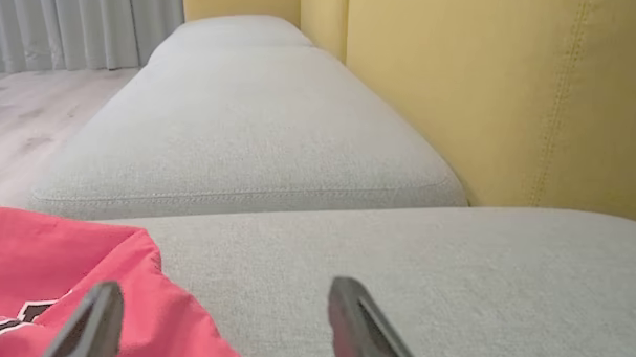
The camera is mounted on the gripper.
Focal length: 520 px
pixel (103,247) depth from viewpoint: 10.2in
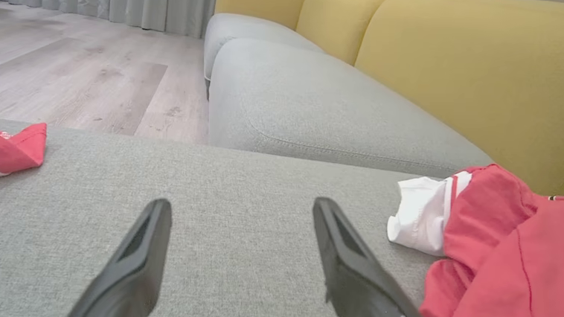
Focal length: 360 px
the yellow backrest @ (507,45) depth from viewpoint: 35.9in
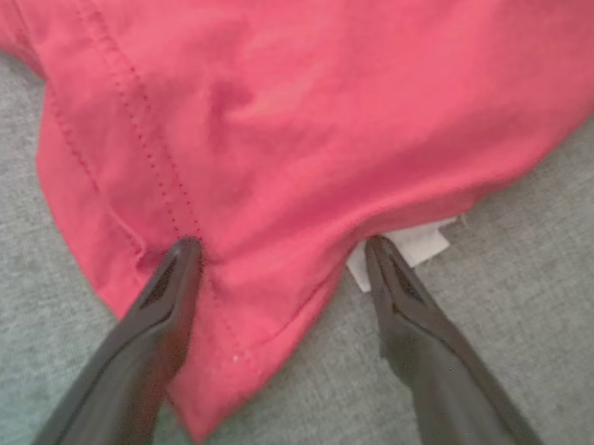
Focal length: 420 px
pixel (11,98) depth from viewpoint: 4.0in
